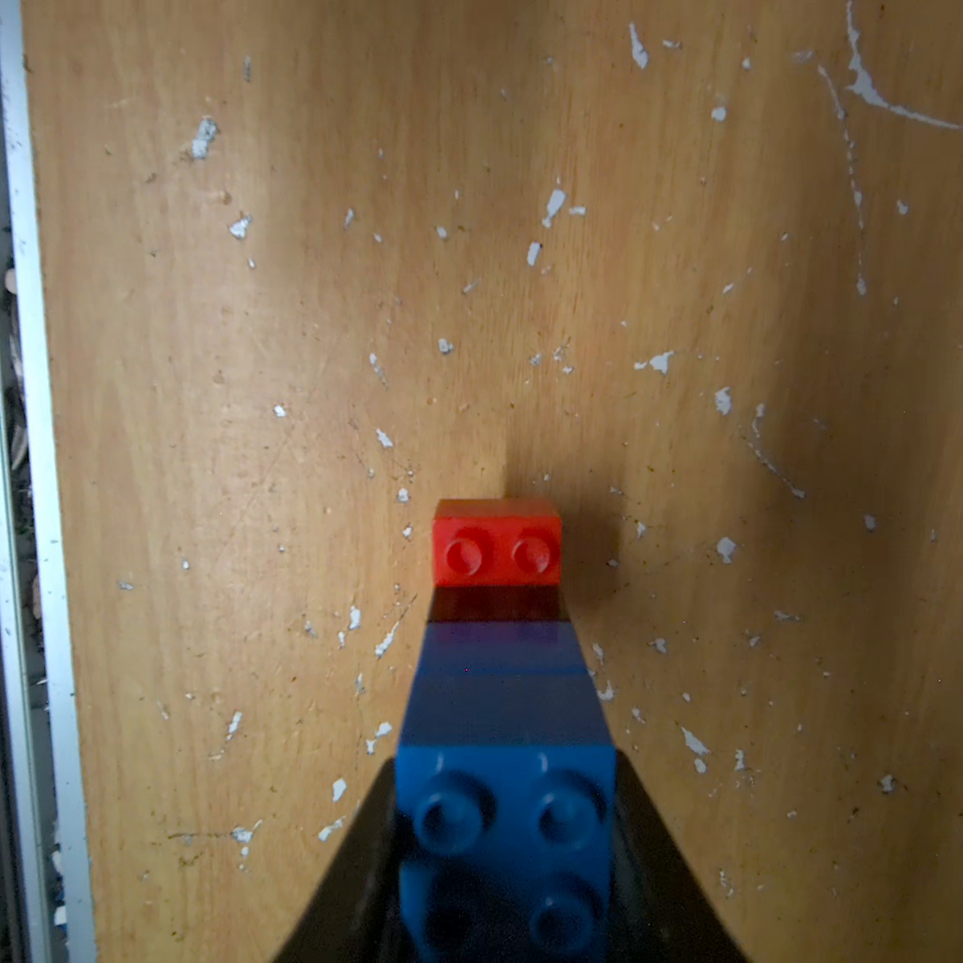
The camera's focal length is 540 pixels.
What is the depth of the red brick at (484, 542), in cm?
12.1
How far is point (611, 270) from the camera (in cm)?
17.5
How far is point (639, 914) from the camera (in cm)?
6.4
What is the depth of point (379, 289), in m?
0.174
